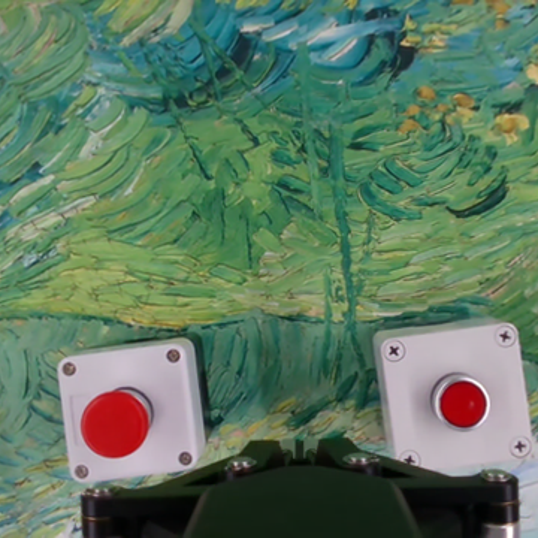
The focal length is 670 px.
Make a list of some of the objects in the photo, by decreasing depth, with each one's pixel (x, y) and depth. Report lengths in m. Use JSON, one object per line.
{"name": "white box red button", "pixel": [455, 396], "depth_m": 0.350}
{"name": "white box red button", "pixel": [132, 411], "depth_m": 0.350}

